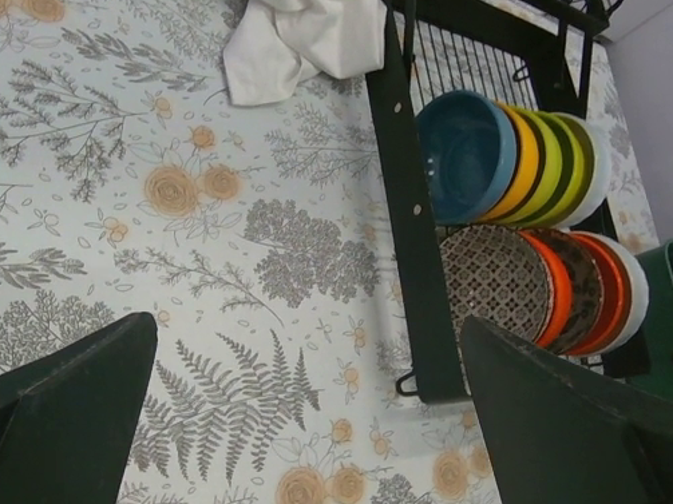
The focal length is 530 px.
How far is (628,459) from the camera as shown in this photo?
2.89 inches

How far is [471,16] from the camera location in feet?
1.917

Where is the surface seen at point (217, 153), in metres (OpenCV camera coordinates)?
(-0.094, -0.078, 0.410)

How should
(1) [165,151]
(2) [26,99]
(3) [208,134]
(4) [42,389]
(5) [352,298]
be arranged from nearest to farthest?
(4) [42,389], (2) [26,99], (1) [165,151], (3) [208,134], (5) [352,298]

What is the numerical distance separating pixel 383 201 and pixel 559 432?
41.0 centimetres

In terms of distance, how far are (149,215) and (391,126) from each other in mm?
221

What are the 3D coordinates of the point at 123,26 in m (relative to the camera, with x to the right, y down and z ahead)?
(-0.163, -0.174, 0.396)

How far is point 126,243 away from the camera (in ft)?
1.141

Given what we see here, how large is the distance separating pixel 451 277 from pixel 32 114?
0.338 m

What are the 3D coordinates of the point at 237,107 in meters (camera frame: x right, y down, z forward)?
(-0.082, -0.120, 0.434)

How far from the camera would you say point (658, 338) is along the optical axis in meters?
0.600

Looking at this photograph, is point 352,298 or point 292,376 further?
point 352,298

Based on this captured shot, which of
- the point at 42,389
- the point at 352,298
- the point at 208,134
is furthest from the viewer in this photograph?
the point at 352,298

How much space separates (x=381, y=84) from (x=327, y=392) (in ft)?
0.894

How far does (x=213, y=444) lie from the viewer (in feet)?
1.120

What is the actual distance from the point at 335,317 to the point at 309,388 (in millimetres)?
62

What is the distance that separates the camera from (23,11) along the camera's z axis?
35.5 cm

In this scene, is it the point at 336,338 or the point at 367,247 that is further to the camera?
the point at 367,247

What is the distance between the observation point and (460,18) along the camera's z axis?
1.914 feet

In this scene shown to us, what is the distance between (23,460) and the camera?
8.1 cm

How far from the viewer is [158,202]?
370 millimetres

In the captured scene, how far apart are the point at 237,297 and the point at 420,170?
17.9 centimetres

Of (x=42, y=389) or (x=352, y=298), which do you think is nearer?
(x=42, y=389)
